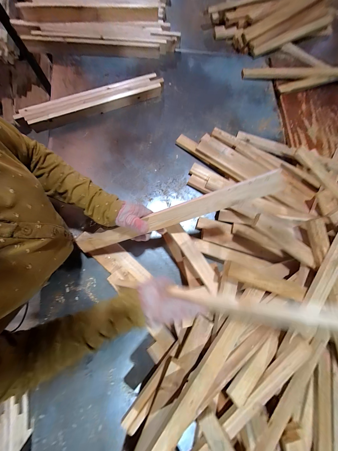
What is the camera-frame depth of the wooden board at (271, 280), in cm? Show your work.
Edge pixels: (227, 269), (304, 295)
Physical size parallel to the image plane ≈ 20.3 cm
Apparent size = √((304 - 227)² + (295 - 269)²) = 81 px
Focal length ≈ 160 px
Distance = focal length × physical size / apparent size = 160 × 20.3 / 81 = 40.1 cm
